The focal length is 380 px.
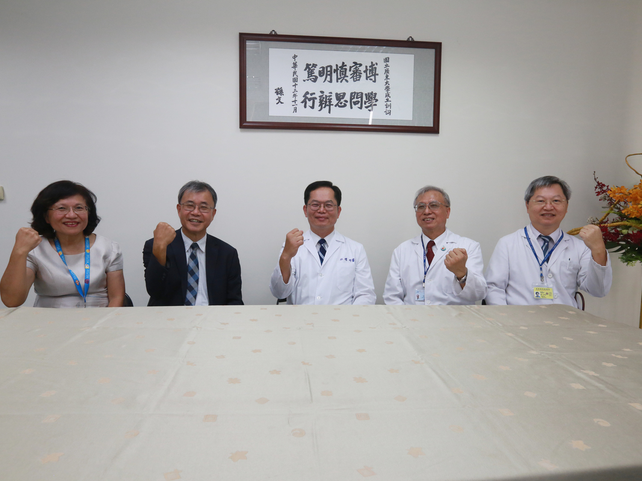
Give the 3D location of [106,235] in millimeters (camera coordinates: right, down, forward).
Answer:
(-1491, -35, 2632)

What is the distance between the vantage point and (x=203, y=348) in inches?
43.1

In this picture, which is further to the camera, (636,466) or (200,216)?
(200,216)

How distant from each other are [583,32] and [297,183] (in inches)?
94.7

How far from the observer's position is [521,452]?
66 cm

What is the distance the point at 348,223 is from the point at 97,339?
1.93 m

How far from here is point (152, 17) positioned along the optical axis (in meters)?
2.53

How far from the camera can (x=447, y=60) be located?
277 centimetres

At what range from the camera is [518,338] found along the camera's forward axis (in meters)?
1.21

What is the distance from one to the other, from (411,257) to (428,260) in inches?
4.0

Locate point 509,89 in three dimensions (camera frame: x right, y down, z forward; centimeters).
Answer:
(139, -111, 285)

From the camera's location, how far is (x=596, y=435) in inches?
27.8

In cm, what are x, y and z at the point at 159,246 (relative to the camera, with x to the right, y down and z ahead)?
(-80, 3, 187)

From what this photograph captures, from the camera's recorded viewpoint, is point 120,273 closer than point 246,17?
Yes

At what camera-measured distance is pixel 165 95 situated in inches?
102

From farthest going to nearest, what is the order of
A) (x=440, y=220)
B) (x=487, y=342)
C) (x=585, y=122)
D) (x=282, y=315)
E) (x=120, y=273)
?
(x=585, y=122), (x=440, y=220), (x=120, y=273), (x=282, y=315), (x=487, y=342)

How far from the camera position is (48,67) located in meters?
2.49

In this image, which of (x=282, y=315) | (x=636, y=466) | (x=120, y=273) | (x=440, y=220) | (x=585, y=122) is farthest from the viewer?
(x=585, y=122)

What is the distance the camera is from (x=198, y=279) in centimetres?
218

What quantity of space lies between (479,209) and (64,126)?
2.98 meters

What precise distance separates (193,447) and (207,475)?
74 millimetres

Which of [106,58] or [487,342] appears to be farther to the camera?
[106,58]

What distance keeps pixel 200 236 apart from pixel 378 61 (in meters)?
1.74
